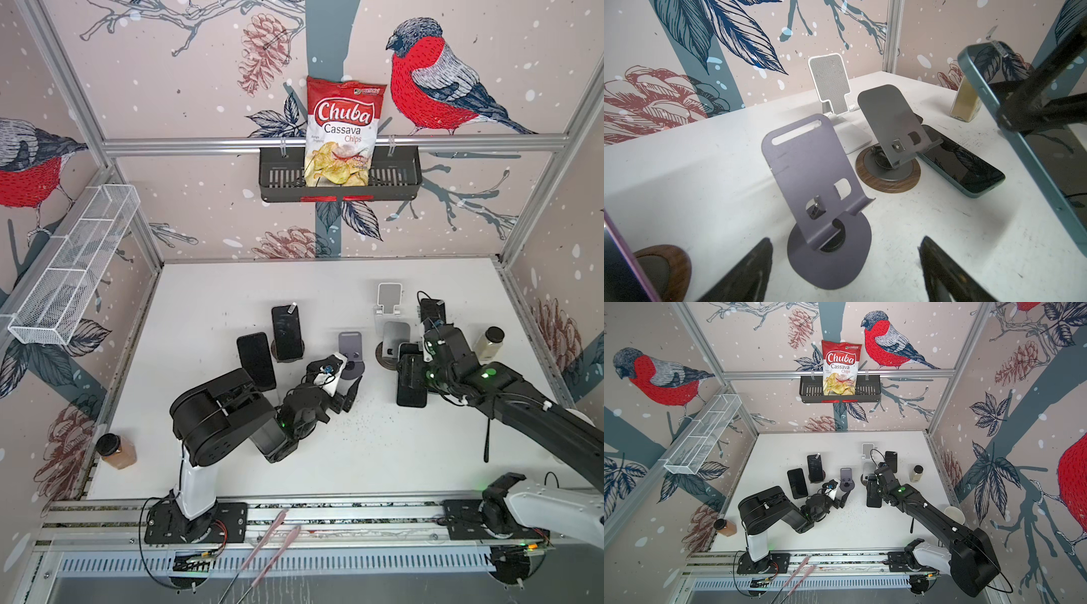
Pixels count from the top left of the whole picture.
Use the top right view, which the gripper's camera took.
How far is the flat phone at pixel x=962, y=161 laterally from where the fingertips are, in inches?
It's 6.9 in to the right.
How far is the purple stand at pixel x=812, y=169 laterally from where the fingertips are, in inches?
It's 1.0 in to the left.
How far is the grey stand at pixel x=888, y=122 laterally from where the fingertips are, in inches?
It's 2.1 in to the right.
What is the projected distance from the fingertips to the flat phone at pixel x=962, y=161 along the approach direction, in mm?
Approximately 153 mm.
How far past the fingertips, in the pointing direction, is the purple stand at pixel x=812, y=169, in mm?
About 49 mm, forward only.
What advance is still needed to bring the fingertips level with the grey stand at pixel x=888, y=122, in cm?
13.6 cm.
